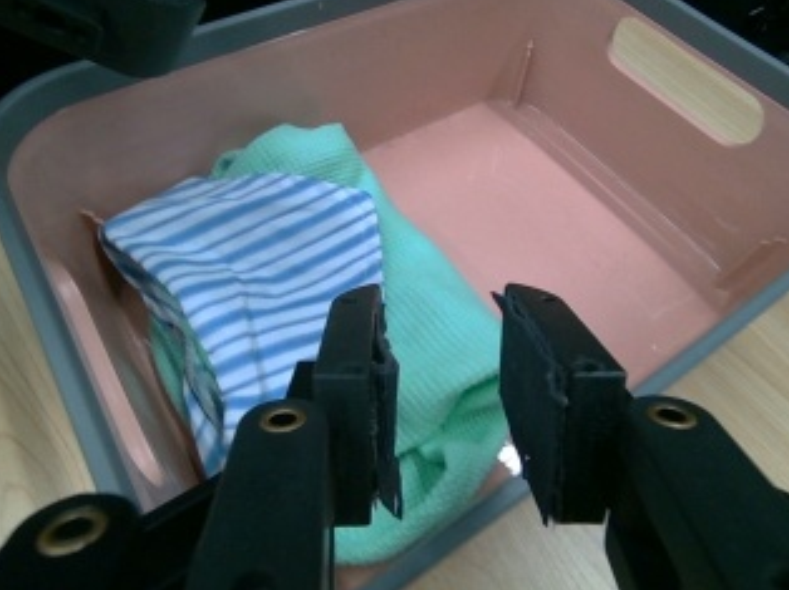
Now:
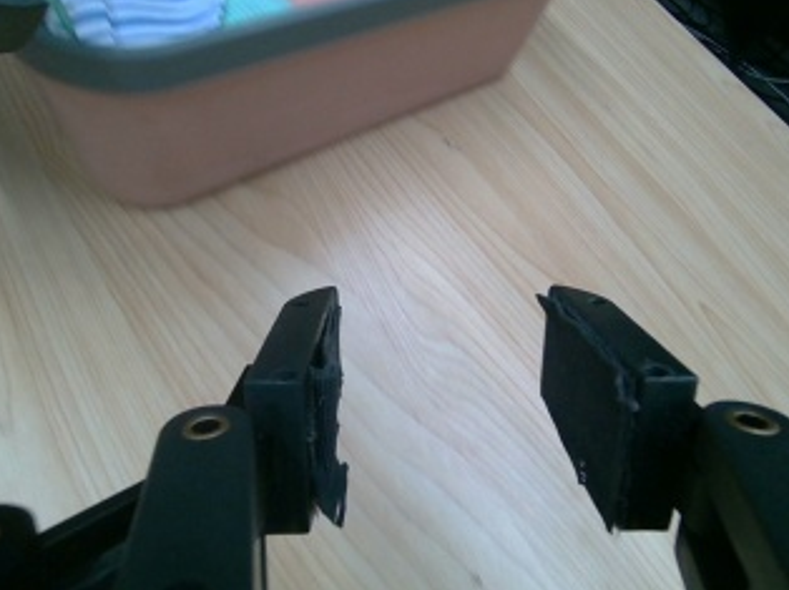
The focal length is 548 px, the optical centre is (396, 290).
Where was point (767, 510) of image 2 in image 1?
on the gripper
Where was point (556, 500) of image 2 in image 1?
out of view
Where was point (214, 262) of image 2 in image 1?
out of view
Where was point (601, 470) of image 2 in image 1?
on the gripper
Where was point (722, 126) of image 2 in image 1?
out of view
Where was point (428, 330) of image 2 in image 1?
out of view
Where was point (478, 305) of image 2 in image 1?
out of view
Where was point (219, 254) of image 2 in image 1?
out of view
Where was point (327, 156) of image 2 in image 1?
hidden
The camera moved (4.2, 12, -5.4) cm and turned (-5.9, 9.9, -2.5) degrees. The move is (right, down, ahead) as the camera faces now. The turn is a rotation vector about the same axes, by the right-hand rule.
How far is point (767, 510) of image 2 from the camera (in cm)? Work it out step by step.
In image 1: it moves with the camera, so can't triangulate
Depth ≈ 5.3 cm
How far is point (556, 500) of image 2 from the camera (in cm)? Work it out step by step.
In image 1: out of view, so can't triangulate
Depth ≈ 22.0 cm
